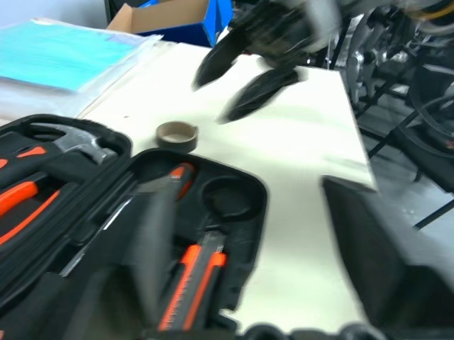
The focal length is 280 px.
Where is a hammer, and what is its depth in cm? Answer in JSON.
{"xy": [18, 164], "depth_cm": 23.4}
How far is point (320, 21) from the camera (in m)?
0.217
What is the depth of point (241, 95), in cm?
27.9
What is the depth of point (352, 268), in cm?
8.2
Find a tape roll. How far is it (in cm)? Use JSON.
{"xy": [167, 134], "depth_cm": 35.3}
